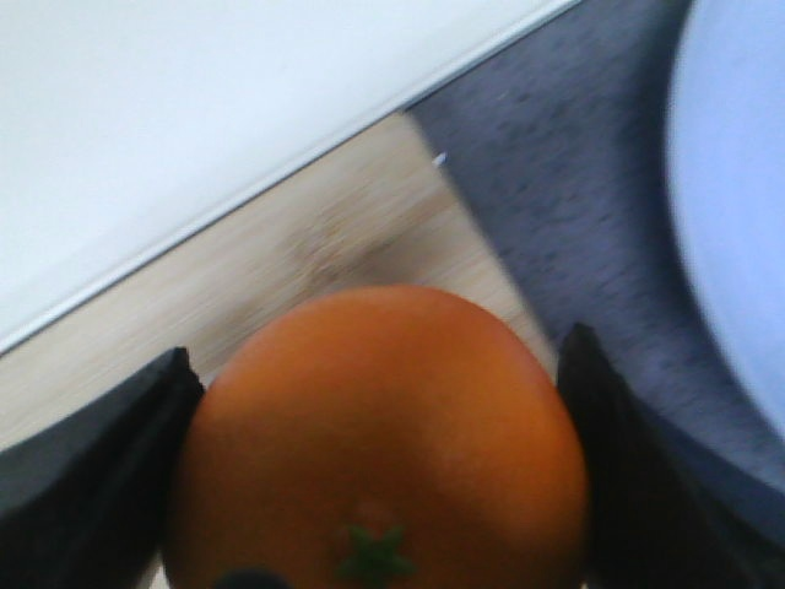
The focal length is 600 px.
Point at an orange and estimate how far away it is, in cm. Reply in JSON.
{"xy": [385, 411], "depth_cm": 8.2}
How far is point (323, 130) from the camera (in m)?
0.186
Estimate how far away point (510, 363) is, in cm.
9.1
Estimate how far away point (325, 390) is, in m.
0.084
